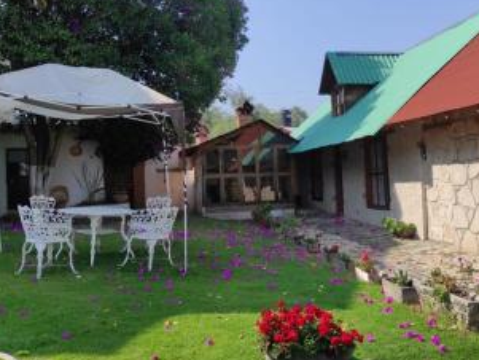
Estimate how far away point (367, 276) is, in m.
7.324
